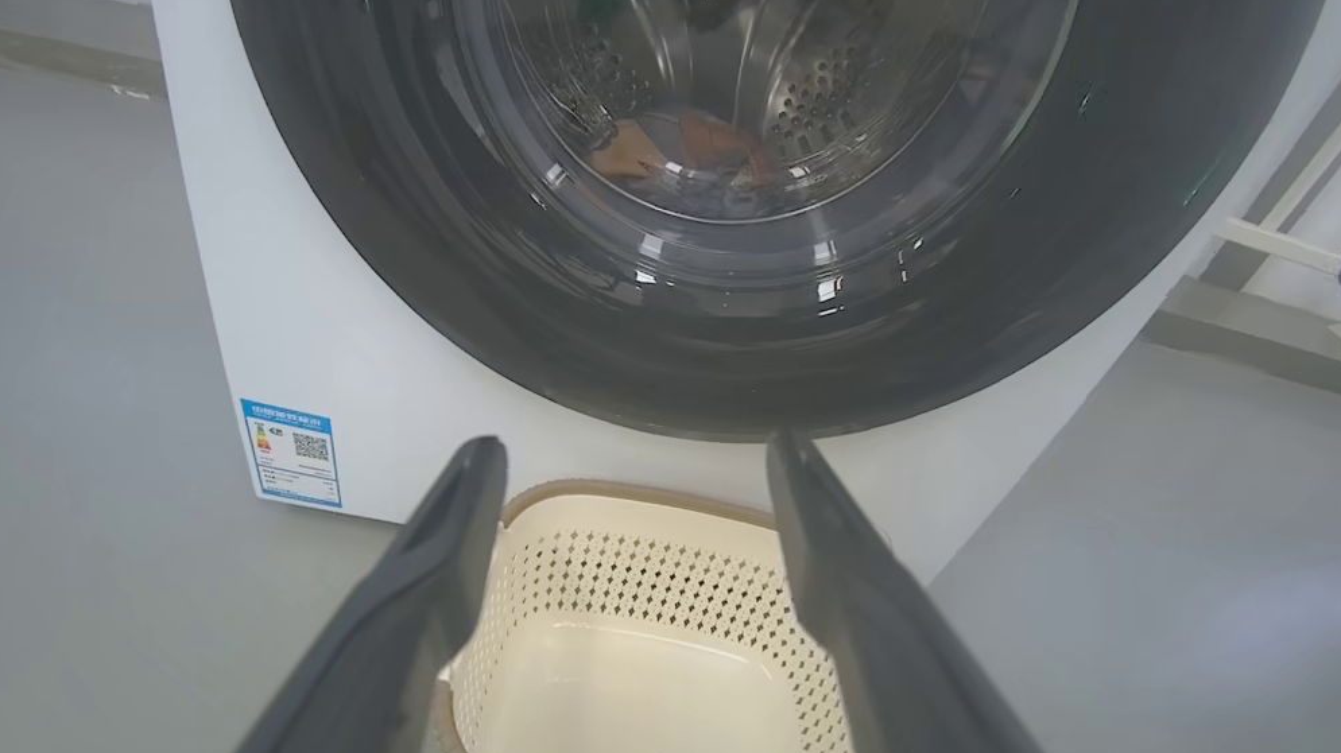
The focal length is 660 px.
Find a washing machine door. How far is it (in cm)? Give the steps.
Pixel: (332, 204)
Edges: (291, 154), (1244, 154)
Size in the image = 1244 - 291 = 953 px
Actual size ≈ 45.0 cm
Distance from the camera = focal length * actual size / size in the image = 660 * 45.0 / 953 = 31.2 cm
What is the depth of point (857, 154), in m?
0.37
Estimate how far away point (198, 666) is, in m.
0.43
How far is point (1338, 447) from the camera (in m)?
1.07
